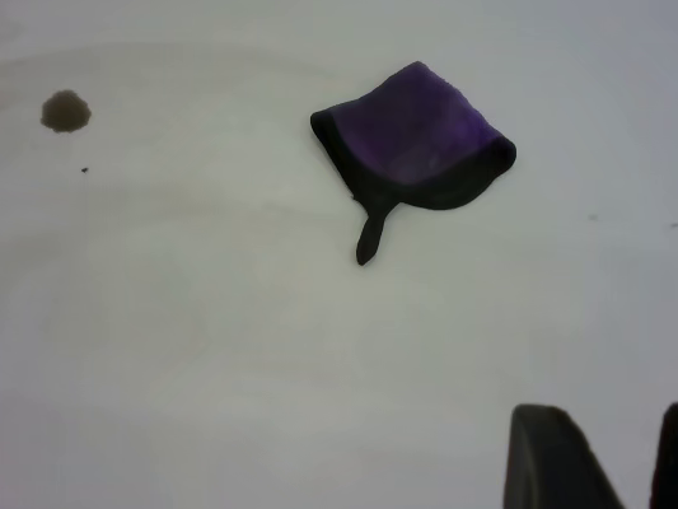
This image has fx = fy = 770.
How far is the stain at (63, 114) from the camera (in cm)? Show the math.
Physical size ≈ 3.4 cm
Opposite edges: (52, 129), (79, 97)
Apparent size = sqrt((79 - 52)^2 + (129 - 97)^2) = 42 px
Distance = focal length * physical size / apparent size = 770 * 3.4 / 42 = 62.3 cm
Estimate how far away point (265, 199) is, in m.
0.56
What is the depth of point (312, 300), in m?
0.52
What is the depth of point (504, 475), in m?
0.46
